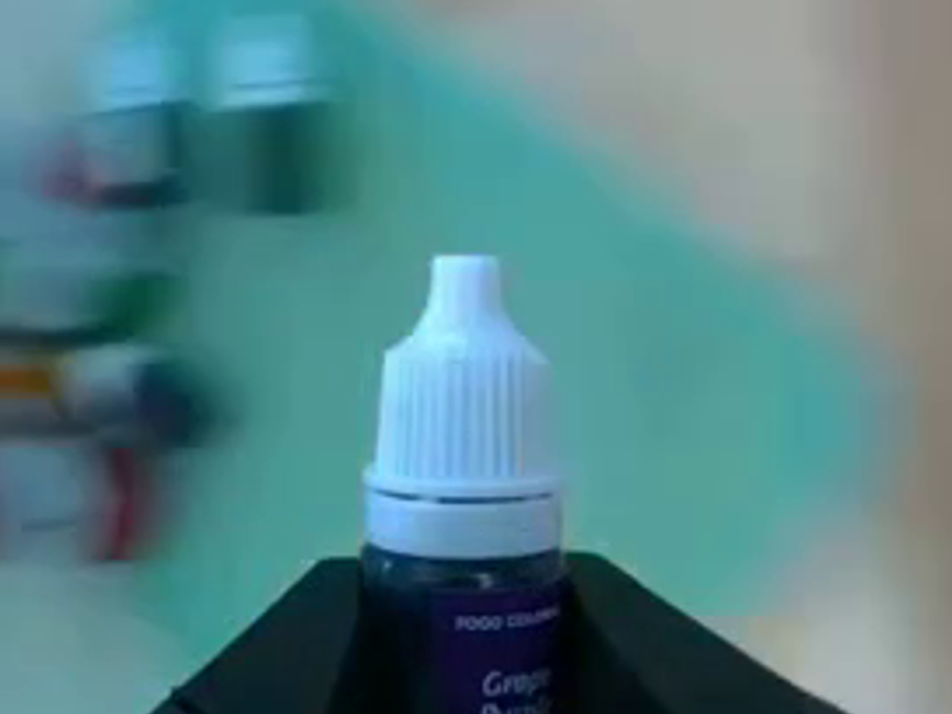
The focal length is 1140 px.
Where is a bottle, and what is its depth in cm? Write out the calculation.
Position in the image: (463, 477)
Opposite edges: (369, 544), (558, 544)
Span in the image = 558 - 369 = 189 px
Physical span: about 1.6 cm
Distance from the camera = focal length * physical span / span in the image = 1140 * 1.6 / 189 = 9.7 cm
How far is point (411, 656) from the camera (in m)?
0.09
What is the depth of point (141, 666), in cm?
31.2
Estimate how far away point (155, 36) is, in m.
0.32
